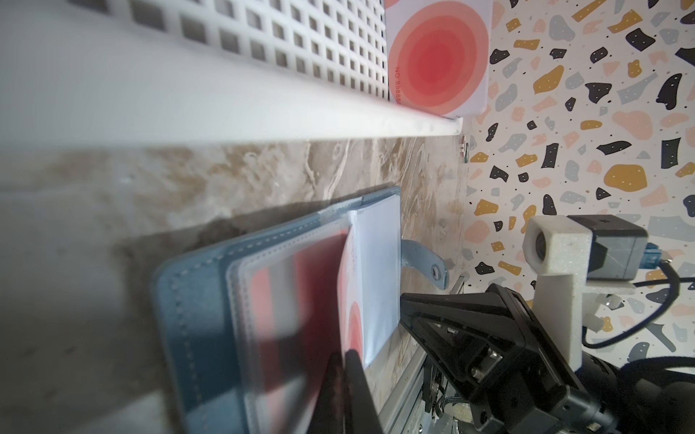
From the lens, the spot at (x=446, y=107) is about 5.8 inches away.
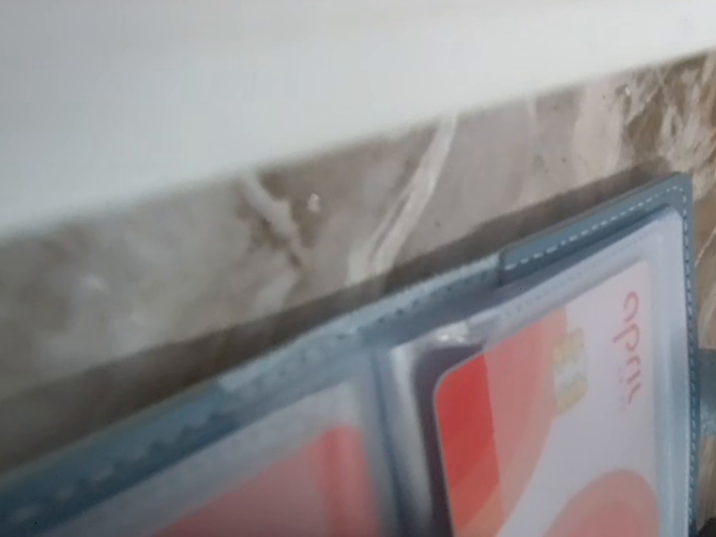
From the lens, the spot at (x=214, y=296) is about 2.9 inches away.
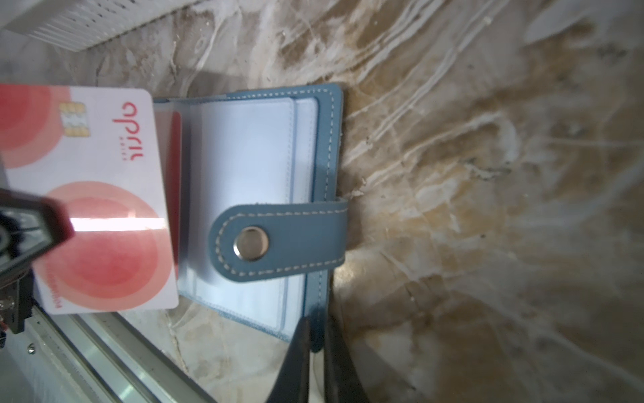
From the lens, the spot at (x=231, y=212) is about 2.5 inches away.
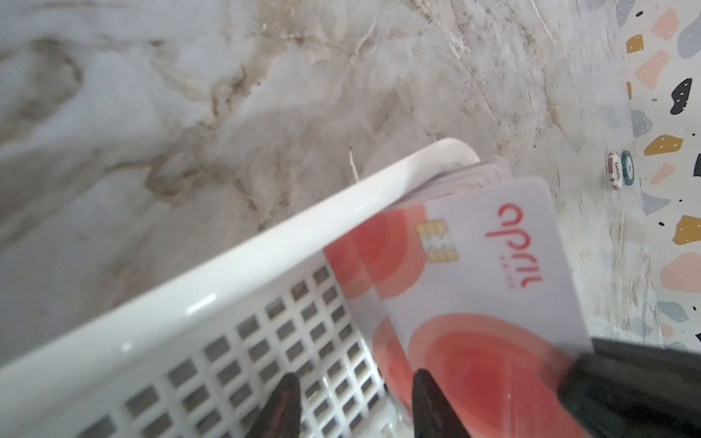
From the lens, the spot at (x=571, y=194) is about 10.3 inches away.
